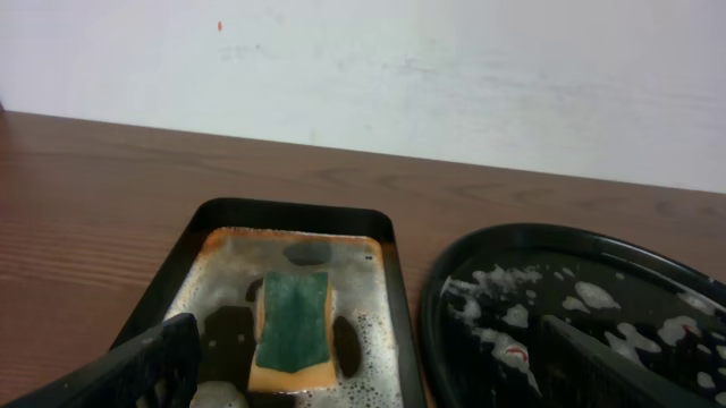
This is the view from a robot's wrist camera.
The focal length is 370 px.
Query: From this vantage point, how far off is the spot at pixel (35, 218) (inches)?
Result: 14.6
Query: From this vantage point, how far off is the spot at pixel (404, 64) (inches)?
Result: 21.6
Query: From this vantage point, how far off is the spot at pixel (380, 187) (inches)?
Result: 20.3
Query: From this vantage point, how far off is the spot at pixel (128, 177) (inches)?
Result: 18.1
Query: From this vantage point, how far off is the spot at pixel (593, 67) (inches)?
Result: 21.7
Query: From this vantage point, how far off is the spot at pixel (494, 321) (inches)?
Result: 12.6
